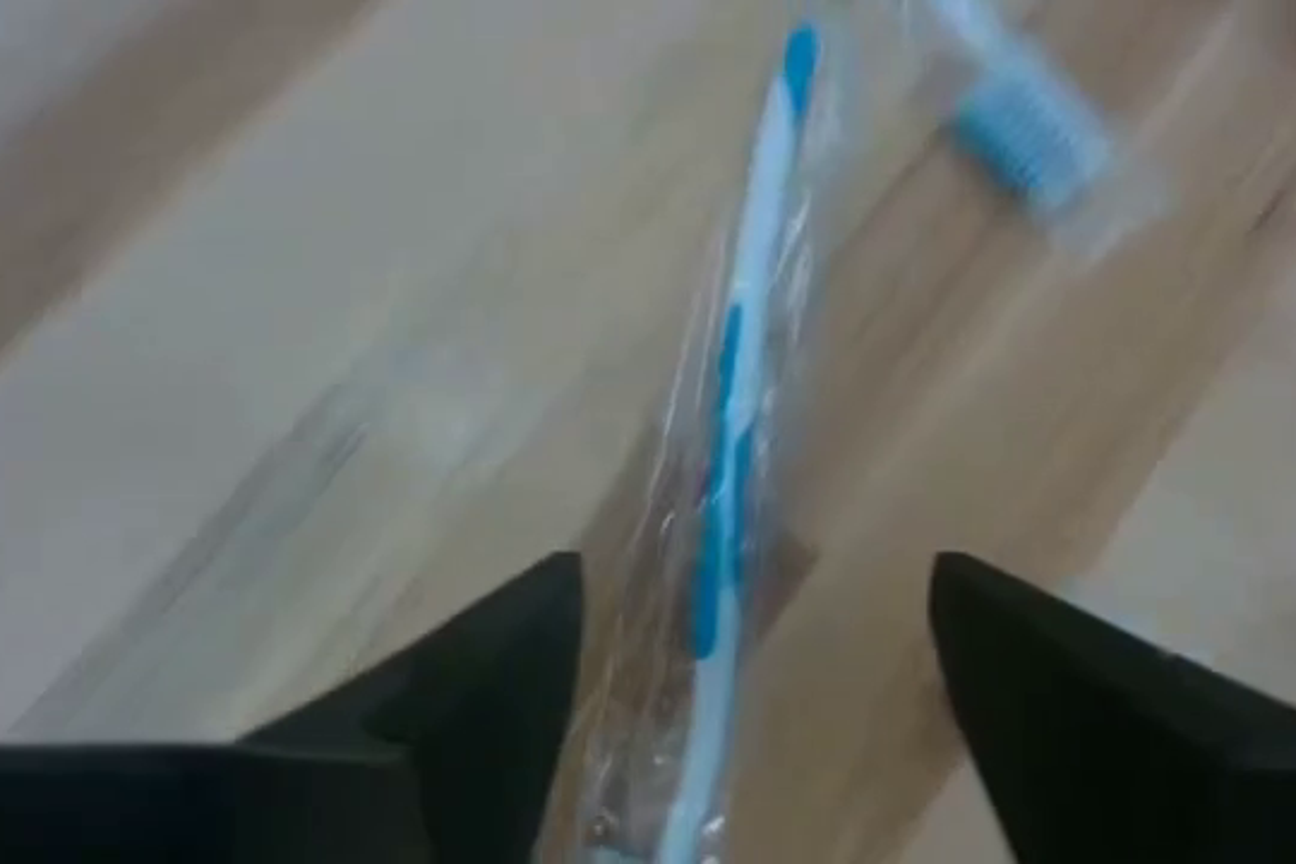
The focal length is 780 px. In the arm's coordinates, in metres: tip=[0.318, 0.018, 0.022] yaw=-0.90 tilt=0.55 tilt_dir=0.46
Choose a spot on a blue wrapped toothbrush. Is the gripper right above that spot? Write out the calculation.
Blue wrapped toothbrush: at (733, 457)
Where the gripper would land: (732, 577)
Gap right in the picture ≈ 0.000 m
Gap up in the picture ≈ 0.023 m
Picture right, in the arm's axes = (cos(yaw), sin(yaw)) = (cos(-0.90), sin(-0.90)) = (0.622, -0.783)
Picture up, in the arm's axes = (-sin(yaw), cos(yaw)) = (0.783, 0.622)
Move = gap right × picture right + gap up × picture up = 0.000 × (0.622, -0.783) + 0.023 × (0.783, 0.622) = (0.018, 0.014) m
New position = tip + move = (0.318, 0.018) + (0.018, 0.014) = (0.336, 0.032) m
Distance to move = √(0.018² + 0.014²) = 0.023 m
Lined up (within 0.02 m)? 0.023 ≥ 0.02, so no
